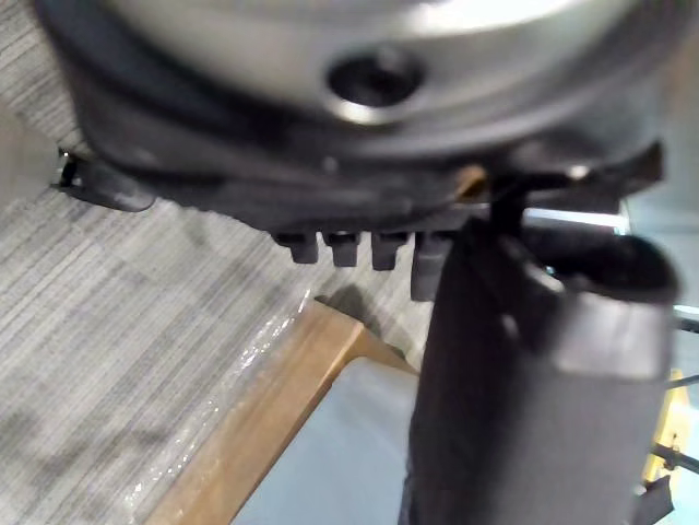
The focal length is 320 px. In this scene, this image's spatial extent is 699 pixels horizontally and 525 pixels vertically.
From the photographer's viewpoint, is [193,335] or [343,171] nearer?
[343,171]

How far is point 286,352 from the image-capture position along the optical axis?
68.7cm

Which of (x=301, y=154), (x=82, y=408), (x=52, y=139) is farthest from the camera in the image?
(x=82, y=408)

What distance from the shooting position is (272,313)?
0.741 meters

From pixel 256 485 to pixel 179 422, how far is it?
24.9 centimetres

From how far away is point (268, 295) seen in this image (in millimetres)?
726

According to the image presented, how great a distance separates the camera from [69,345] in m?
0.550

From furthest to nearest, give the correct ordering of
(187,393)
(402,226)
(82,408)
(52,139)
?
(187,393) > (82,408) > (52,139) > (402,226)

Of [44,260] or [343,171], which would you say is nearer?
[343,171]

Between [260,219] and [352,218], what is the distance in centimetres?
2.0

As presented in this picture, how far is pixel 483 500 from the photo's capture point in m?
0.054

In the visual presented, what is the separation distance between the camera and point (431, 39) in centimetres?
3.8

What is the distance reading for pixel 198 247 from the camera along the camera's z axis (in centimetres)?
62.5

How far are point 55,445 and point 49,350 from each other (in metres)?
0.176

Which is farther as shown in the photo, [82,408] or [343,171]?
[82,408]

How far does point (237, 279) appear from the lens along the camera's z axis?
679 millimetres

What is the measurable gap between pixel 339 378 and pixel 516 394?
1.828 feet

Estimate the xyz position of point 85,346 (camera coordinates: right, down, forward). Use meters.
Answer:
(-0.477, 0.110, 0.562)

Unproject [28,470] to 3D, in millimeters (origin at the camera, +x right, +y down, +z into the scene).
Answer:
(-576, 324, 548)

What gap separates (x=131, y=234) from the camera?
1.855ft

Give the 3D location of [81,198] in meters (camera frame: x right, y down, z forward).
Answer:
(-0.444, -0.131, 0.514)

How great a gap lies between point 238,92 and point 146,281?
665mm

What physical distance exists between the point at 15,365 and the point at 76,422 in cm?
13.9
